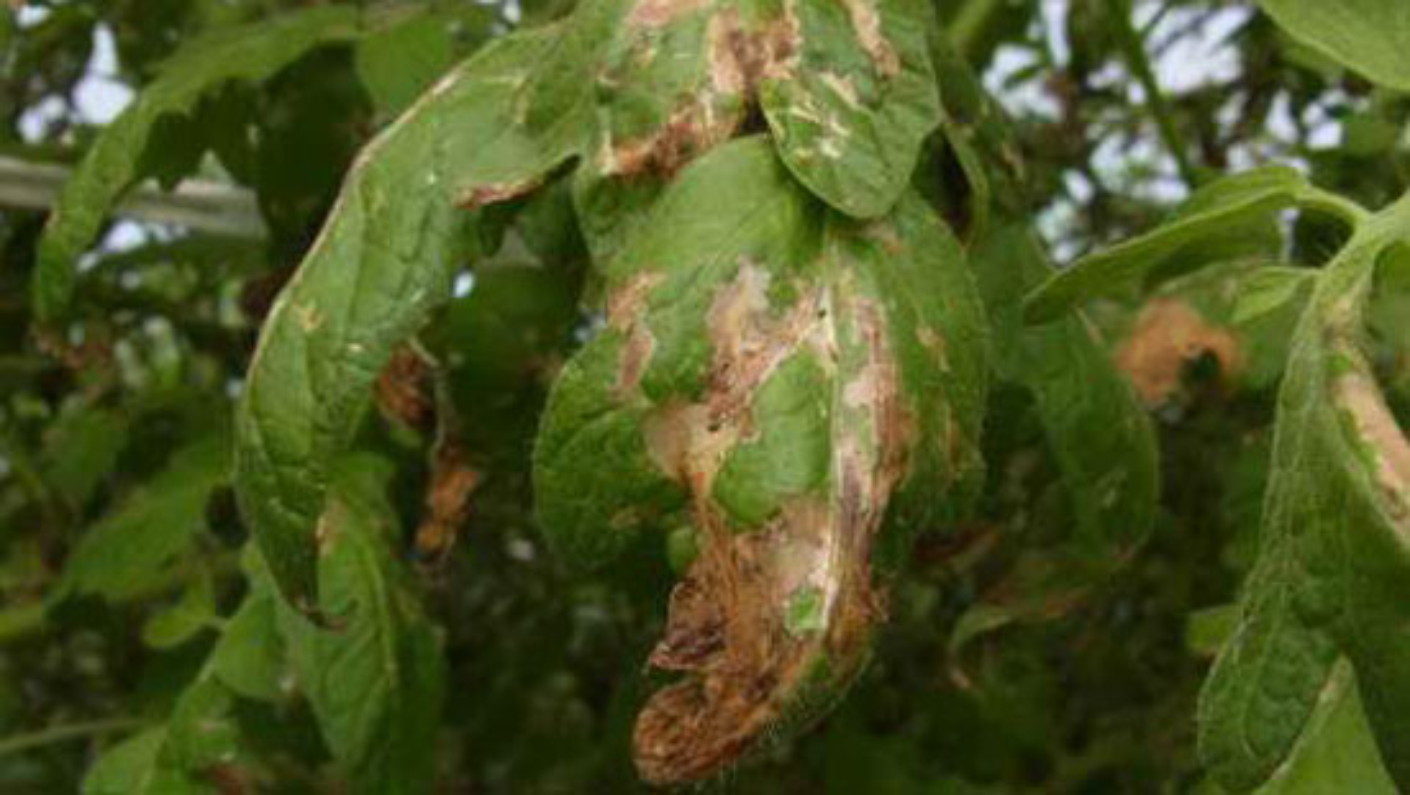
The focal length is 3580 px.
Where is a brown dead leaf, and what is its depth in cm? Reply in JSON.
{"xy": [1175, 350], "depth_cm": 65.4}
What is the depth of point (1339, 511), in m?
0.431
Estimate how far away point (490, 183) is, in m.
0.495
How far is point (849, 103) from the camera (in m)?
0.474
